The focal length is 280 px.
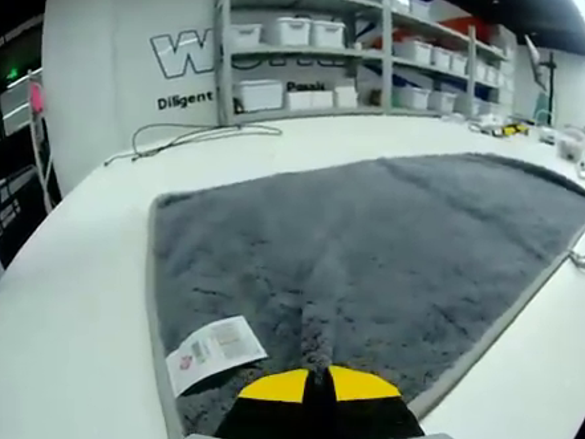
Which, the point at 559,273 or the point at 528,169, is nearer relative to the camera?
the point at 559,273

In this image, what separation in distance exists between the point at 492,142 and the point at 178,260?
3.224ft

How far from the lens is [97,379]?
0.111m

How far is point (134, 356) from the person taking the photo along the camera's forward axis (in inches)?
5.08

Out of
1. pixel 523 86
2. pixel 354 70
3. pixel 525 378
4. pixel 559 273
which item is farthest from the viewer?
pixel 523 86

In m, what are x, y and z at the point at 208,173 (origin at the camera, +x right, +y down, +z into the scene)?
(-0.139, -0.078, 0.449)

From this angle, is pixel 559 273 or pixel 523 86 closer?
pixel 559 273

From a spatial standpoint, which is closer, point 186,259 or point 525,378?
point 525,378

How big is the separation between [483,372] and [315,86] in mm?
3099

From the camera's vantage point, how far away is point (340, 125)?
902 millimetres

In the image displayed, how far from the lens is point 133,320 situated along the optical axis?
15.5 centimetres

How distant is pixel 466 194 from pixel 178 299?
1.104 feet

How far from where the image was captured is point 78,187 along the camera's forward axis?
0.514 m

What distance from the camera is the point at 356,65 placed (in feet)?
9.375

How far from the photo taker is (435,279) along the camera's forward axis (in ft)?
0.555

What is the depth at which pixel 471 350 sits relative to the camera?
4.50 inches

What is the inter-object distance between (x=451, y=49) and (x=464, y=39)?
551 millimetres

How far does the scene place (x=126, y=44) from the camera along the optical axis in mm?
1887

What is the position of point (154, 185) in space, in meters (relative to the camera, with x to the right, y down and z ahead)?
(-0.228, -0.060, 0.425)

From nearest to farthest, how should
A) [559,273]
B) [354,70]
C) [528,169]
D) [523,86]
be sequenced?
[559,273] < [528,169] < [354,70] < [523,86]

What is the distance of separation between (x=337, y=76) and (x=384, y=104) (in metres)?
0.700

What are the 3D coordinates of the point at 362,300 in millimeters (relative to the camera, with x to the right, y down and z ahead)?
(41, 47, 157)

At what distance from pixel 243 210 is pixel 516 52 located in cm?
592.8
